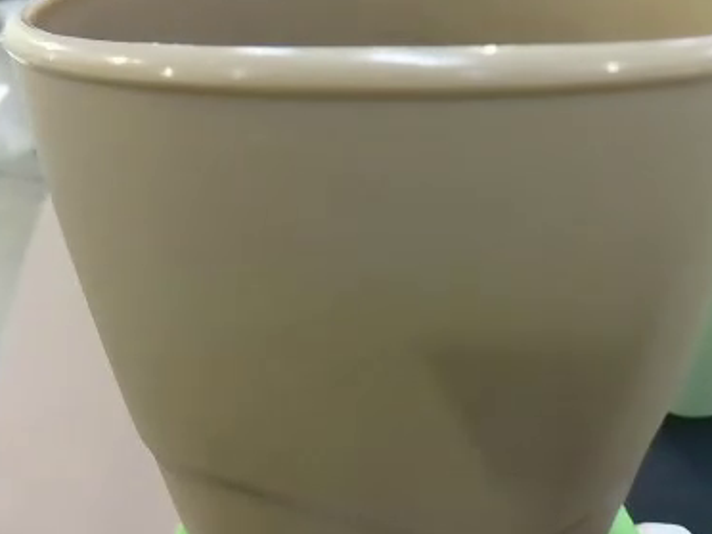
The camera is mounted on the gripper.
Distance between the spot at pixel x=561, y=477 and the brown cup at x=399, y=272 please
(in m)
0.03 meters
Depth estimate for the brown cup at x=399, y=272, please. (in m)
0.05 meters
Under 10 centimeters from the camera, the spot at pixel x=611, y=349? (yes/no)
yes
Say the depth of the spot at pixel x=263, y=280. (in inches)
2 inches
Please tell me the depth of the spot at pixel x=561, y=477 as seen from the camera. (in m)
0.07 meters
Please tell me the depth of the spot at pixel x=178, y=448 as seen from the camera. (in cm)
7 centimeters
